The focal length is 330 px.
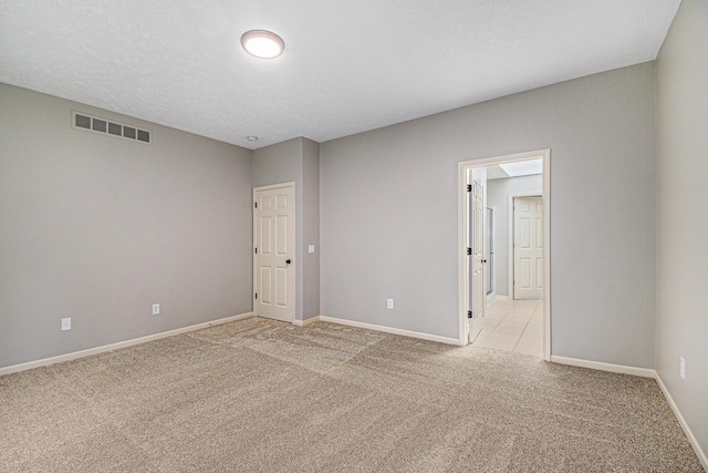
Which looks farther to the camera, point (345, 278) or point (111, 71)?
point (345, 278)

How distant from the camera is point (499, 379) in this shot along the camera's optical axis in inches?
113

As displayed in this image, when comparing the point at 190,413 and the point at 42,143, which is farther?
the point at 42,143

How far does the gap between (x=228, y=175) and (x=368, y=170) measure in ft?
7.17

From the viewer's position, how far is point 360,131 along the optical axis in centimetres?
455

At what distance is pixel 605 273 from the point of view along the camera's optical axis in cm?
297

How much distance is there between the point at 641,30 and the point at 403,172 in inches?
94.9

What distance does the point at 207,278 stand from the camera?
15.6 ft

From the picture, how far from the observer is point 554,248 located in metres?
3.21

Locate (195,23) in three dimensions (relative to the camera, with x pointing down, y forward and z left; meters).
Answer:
(-1.46, 2.28, 1.09)

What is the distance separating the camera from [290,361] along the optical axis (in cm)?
336

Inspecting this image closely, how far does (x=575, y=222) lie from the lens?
3.10m

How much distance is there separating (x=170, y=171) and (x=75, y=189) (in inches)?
41.7

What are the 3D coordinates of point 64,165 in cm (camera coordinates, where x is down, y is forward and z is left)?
(-73, 345, 299)

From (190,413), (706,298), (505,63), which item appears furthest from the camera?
(505,63)

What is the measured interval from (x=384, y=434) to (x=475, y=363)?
4.94 ft

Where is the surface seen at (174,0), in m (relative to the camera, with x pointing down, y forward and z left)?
(-1.46, 2.06, 1.11)

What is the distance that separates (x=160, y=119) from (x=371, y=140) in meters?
2.62

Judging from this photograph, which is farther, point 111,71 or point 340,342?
point 340,342

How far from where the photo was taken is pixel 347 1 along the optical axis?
82.7 inches

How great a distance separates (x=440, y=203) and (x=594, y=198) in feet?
4.81

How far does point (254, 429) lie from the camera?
85.0 inches

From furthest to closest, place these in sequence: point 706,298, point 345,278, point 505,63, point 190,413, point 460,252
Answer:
point 345,278 > point 460,252 > point 505,63 > point 190,413 > point 706,298
